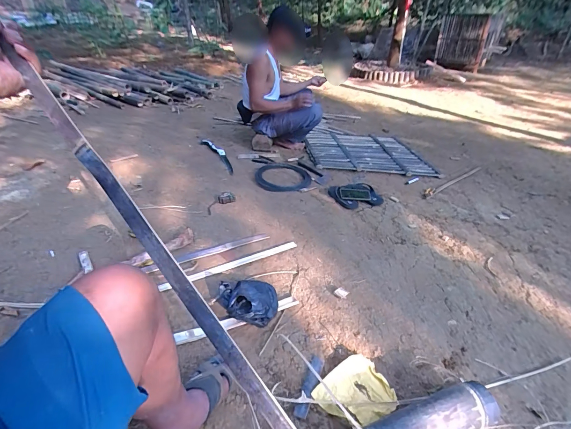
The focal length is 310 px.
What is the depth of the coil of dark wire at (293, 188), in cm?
184.0
